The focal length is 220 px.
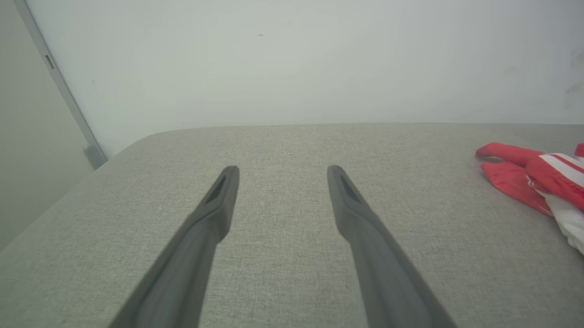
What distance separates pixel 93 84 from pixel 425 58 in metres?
0.926

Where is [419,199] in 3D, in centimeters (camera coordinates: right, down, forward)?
(14.7, 4.7, 25.0)

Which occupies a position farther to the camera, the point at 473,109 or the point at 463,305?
the point at 473,109

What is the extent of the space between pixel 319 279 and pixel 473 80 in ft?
2.197

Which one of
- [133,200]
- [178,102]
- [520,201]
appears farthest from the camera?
[178,102]

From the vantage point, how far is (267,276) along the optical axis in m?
0.194

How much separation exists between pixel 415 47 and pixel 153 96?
723 millimetres

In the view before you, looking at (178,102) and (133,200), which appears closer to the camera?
(133,200)

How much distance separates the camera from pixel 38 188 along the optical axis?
57.3 cm

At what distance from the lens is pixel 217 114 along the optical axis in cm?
67.0

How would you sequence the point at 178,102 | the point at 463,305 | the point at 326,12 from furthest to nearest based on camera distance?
the point at 178,102
the point at 326,12
the point at 463,305

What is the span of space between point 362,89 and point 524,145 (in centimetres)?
35.9

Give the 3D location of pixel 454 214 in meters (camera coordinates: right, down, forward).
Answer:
(0.174, 0.060, 0.230)

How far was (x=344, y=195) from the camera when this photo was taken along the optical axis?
87 millimetres

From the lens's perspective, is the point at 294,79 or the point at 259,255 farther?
the point at 294,79

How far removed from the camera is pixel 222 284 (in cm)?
19.1

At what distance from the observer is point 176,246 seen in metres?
0.065

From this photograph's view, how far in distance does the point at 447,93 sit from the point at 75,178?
1128 millimetres

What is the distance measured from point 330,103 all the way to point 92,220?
0.557 m

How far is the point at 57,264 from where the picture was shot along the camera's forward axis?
8.57 inches

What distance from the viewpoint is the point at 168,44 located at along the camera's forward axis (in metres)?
0.570

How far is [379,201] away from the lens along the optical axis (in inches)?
9.93

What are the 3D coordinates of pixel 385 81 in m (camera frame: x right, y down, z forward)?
(0.253, -0.203, 0.585)
